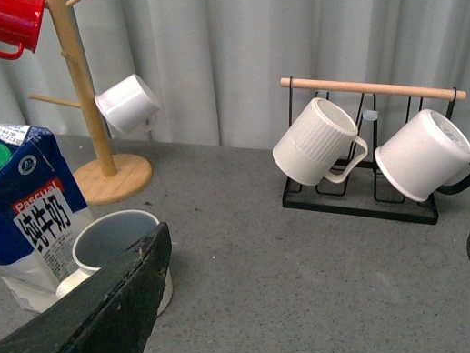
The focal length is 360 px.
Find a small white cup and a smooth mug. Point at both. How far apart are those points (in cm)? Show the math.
Small white cup: pixel (129, 105), depth ≈ 52.3 cm
Smooth mug: pixel (428, 151), depth ≈ 43.2 cm
Gap across the image ≈ 40.2 cm
Depth gap = 52.3 − 43.2 = 9.1 cm
Total distance = √(gap across the image² + depth gap²) = √(40.2² + 9.1²) = 41.2 cm
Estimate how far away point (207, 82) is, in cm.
63.5
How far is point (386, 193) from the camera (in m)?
0.564
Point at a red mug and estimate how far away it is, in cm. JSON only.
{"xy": [15, 10], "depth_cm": 41.9}
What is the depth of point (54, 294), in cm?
36.0
